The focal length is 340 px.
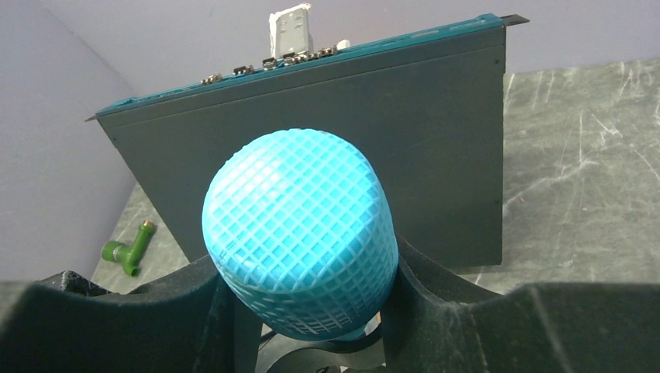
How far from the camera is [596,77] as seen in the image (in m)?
0.553

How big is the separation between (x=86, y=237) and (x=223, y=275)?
77.9 cm

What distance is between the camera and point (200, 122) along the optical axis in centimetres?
37.6

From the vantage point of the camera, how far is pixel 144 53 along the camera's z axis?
2.305 feet

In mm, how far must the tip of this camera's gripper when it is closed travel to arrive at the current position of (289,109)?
228

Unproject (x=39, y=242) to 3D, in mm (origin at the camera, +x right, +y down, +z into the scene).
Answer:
(-536, 103, 603)

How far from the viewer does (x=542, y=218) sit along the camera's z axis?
18.40 inches

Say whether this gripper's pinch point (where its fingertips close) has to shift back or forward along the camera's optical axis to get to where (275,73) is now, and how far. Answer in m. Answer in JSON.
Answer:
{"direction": "forward", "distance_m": 0.184}

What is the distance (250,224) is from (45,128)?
2.524 ft

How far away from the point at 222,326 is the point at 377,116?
11.36 inches

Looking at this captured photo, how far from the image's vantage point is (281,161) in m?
0.074

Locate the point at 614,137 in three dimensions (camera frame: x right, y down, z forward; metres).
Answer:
(0.412, -0.071, 0.494)

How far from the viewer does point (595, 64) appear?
565mm

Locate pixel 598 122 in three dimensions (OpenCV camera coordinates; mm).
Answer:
(403, -96, 514)

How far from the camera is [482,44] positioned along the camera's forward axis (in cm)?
29.1

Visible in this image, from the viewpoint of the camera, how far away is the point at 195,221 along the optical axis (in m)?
0.463

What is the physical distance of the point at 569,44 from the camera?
1.785ft

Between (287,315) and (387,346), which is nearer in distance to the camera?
(287,315)

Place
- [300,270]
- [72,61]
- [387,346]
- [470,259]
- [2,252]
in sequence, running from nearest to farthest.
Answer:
[300,270], [387,346], [470,259], [2,252], [72,61]

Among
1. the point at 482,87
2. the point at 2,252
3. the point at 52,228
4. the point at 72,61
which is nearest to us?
the point at 482,87

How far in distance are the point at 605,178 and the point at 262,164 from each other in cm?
55.9

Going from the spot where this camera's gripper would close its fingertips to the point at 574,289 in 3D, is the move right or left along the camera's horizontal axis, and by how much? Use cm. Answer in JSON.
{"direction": "right", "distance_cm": 3.0}

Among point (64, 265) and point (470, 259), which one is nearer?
point (470, 259)

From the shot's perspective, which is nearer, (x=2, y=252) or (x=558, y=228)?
(x=558, y=228)

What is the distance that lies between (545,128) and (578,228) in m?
0.171

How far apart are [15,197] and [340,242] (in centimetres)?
74.8

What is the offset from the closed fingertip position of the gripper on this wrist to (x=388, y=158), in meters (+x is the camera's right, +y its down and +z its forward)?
(0.062, -0.048, 0.216)
